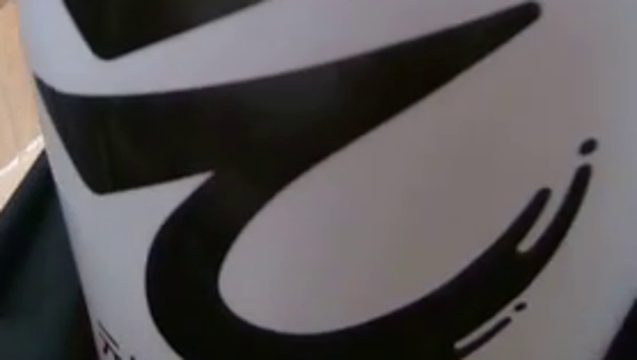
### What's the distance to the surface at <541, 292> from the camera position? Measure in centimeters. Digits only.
6.9

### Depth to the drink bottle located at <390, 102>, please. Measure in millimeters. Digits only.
56

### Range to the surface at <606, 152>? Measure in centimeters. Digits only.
6.2

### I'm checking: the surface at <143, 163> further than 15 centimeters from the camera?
no

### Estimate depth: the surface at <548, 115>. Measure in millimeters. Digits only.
58

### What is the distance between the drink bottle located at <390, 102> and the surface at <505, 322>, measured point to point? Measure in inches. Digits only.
1.0

